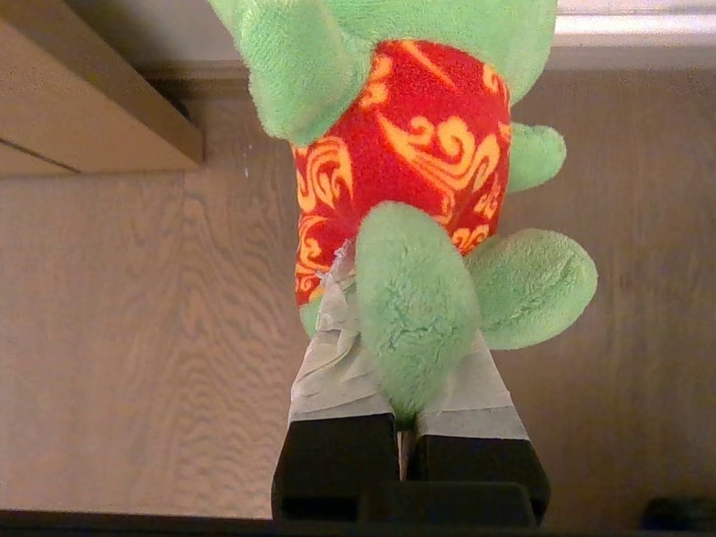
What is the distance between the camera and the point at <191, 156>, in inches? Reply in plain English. In camera coordinates, the point at <191, 156> has a depth of 21.1in.
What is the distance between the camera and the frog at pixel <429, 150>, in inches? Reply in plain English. In camera coordinates, the frog at pixel <429, 150> has a depth of 4.6in.
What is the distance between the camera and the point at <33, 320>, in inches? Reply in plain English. In camera coordinates, the point at <33, 320> has a depth of 22.9in.
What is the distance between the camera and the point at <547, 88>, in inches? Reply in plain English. In camera coordinates, the point at <547, 88> has a depth of 23.3in.
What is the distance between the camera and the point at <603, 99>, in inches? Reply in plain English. In camera coordinates, the point at <603, 99> has a depth of 23.3in.
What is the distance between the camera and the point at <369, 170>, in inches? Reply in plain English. In camera coordinates, the point at <369, 170> has a depth of 4.7in.
